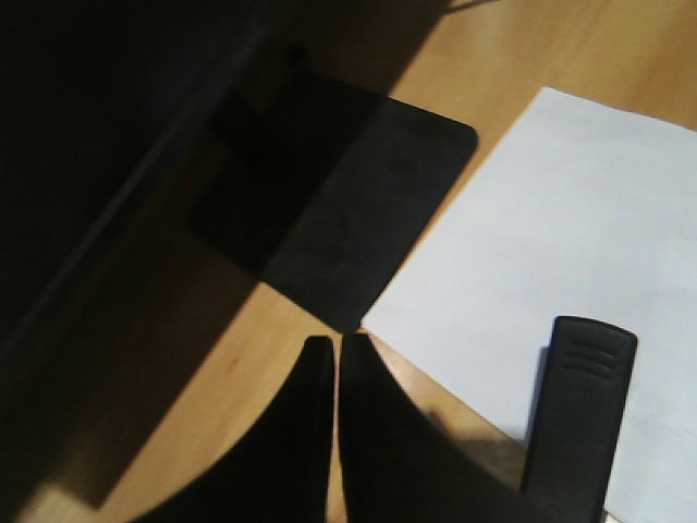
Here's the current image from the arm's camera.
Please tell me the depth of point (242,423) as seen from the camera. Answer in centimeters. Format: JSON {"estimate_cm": 37.5}
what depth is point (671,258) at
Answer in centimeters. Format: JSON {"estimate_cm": 30.4}
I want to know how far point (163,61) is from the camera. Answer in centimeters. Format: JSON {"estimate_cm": 24.5}
